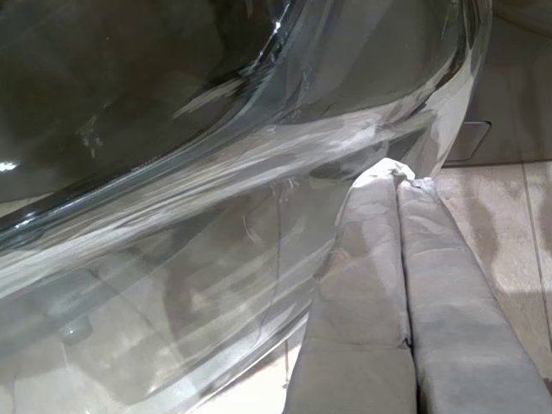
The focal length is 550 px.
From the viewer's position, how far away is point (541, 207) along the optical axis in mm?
708

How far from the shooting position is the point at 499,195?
720 millimetres

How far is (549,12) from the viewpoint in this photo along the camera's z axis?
0.440 m

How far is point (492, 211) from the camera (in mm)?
714

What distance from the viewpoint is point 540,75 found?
1.659 feet

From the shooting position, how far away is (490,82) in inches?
20.36

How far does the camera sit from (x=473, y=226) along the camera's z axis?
0.710 meters
